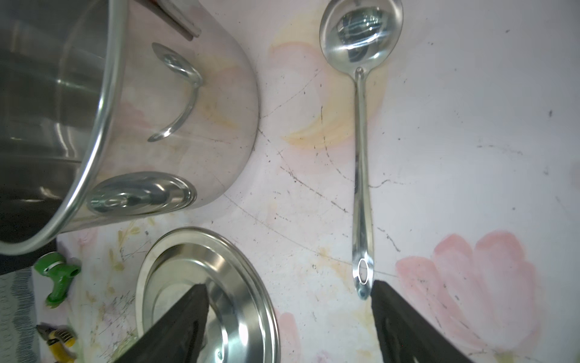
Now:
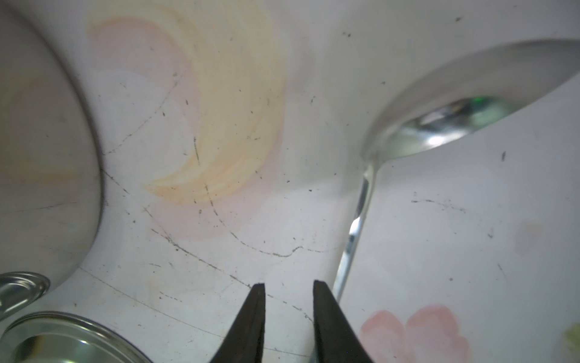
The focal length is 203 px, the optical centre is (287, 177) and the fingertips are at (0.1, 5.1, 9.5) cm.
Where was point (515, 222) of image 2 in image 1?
[567, 161]
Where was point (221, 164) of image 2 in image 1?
[337, 122]
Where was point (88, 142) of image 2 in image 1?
[255, 108]
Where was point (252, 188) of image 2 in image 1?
[356, 138]
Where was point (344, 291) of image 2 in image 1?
[420, 217]
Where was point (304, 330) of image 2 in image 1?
[387, 249]
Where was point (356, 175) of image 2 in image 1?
[435, 128]
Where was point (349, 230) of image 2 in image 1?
[426, 169]
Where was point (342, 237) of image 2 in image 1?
[420, 174]
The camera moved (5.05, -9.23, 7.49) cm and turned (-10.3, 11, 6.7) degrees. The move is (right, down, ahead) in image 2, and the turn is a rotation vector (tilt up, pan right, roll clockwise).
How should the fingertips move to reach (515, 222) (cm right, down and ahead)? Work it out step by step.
In image 1: (567, 161)
Lens distortion: small
With the camera's turn undone = (567, 161) rotated by (10.3, -11, -6.7) degrees = (480, 105)
Disparity in y = 105 - 222 = -117 px
Pixels from centre = 105 - 177 = -72 px
Depth = (focal length * move down - pixels from centre * move ahead) / disparity = (203 * (-9.23) - (-72) * 7.49) / (-117) = (-1873.69 - (-539.28)) / (-117) = -1334.41 / (-117) = 11.4 cm
Right of the camera = (x - centre x) * depth / focal length = (515 - 287) * 11.4 / 203 = 12.8 cm
Down from the camera = (y - centre y) * depth / focal length = (222 - 177) * 11.4 / 203 = 2.5 cm
From the fingertips = (right, down, depth) - fingertips = (12.8, 2.5, 11.4) - (0.1, 5.1, 9.5) = (12.7, -2.6, 1.9) cm
Between the fingers? no
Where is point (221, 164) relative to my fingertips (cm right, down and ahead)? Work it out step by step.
In image 1: (337, 122)
Lens distortion: small
With the camera's turn undone = (337, 122) rotated by (10.3, -11, -6.7) degrees = (290, 79)
Disparity in y = 79 - 164 = -85 px
Pixels from centre = 79 - 177 = -98 px
Depth = (focal length * move down - pixels from centre * move ahead) / disparity = (203 * (-9.23) - (-98) * 7.49) / (-85) = (-1873.69 - (-734.02)) / (-85) = -1139.67 / (-85) = 13.4 cm
Right of the camera = (x - centre x) * depth / focal length = (221 - 287) * 13.4 / 203 = -4.4 cm
Down from the camera = (y - centre y) * depth / focal length = (164 - 177) * 13.4 / 203 = -0.9 cm
From the fingertips = (right, down, depth) - fingertips = (-4.4, -0.9, 13.4) - (0.1, 5.1, 9.5) = (-4.5, -6.0, 3.9) cm
Between the fingers? no
